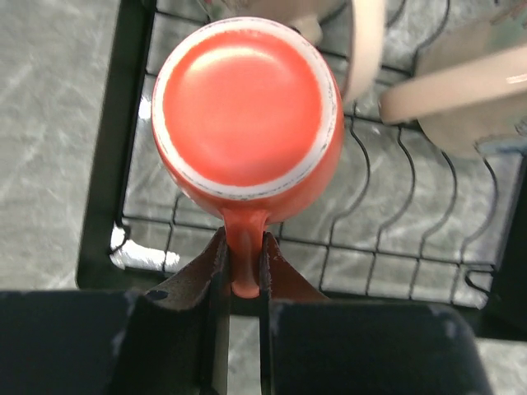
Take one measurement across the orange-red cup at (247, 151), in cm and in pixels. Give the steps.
Actual size ≈ 5.8 cm
Edge pixels: (180, 188), (340, 101)
Apparent size = sqrt((340 - 180)^2 + (188 - 101)^2) = 182 px
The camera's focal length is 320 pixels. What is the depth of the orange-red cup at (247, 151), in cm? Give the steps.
Depth = focal length * actual size / apparent size = 320 * 5.8 / 182 = 10.2 cm
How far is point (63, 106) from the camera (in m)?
0.212
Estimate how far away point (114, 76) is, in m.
0.153
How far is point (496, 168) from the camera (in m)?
0.262
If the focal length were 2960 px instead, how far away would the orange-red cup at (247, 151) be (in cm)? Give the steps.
Depth = focal length * actual size / apparent size = 2960 * 5.8 / 182 = 94.3 cm
